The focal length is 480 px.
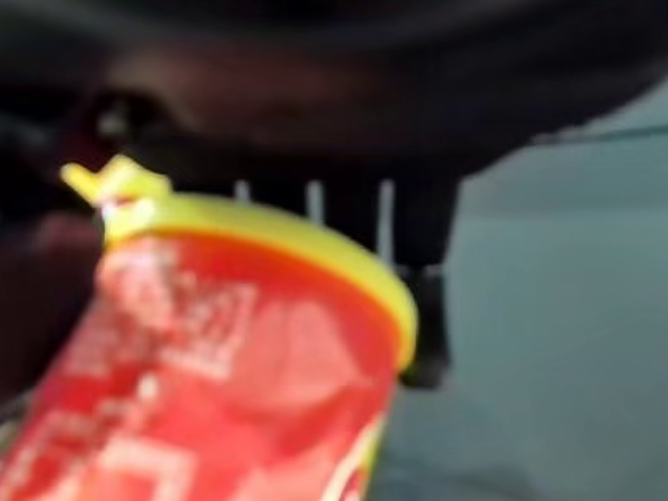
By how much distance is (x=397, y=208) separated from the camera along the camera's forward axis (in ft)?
0.356

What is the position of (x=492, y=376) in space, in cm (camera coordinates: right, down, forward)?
(10.3, 8.3, 30.7)

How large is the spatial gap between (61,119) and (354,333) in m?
0.061

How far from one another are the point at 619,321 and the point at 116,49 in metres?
0.287

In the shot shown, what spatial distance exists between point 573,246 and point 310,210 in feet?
0.730

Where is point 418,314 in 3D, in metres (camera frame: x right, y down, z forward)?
(0.021, 0.017, 0.121)

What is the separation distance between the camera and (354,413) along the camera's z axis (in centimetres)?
9.2

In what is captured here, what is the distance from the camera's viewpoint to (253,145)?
0.074 metres

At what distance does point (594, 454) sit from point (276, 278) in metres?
0.267

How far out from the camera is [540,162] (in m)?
0.290

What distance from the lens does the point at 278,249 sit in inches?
3.73

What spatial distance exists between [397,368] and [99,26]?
0.278 ft

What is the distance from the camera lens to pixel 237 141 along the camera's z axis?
2.90 inches

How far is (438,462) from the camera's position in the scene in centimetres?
31.6

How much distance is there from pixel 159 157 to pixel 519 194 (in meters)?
0.262

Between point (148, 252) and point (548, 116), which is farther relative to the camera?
point (148, 252)

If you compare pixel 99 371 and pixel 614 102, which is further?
pixel 99 371

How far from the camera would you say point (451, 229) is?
116 millimetres

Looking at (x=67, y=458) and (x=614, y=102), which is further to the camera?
(x=67, y=458)

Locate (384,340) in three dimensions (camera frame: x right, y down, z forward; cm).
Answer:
(1.0, 1.9, 9.9)

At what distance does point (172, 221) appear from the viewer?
101mm
